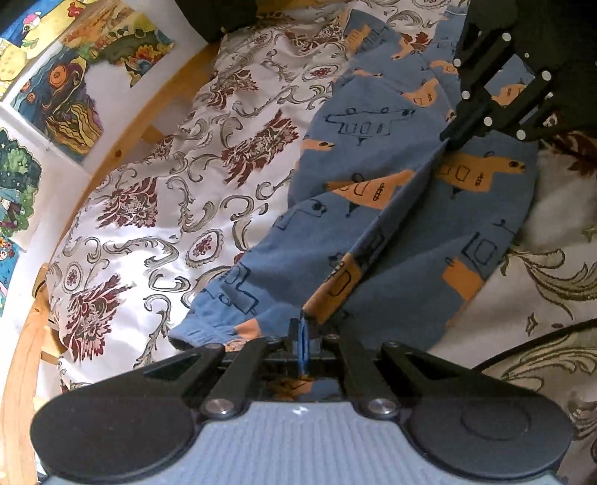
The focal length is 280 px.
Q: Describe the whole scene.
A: A blue garment printed with orange and dark airplanes lies on a bed with an ornate white, red and gold patterned cover. A black gripper in the foreground is pinching the fabric, and another black gripper reaches in from the upper right. A wooden bed frame and colorful pictures on a white wall are visible at the left.
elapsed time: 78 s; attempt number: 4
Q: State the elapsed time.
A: The elapsed time is 78 s.
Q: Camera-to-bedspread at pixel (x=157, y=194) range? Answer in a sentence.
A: The z-distance from the camera to the bedspread at pixel (x=157, y=194) is 491mm.
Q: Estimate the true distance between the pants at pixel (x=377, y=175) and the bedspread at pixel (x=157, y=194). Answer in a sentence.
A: distance from the pants at pixel (x=377, y=175) to the bedspread at pixel (x=157, y=194) is roughly 445mm
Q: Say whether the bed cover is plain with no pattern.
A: No, it's patterned.
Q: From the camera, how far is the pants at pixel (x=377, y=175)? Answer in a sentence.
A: Measured from the camera, the pants at pixel (x=377, y=175) are 227mm away.
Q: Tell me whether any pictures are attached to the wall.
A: Yes, several colorful pictures are on the wall.
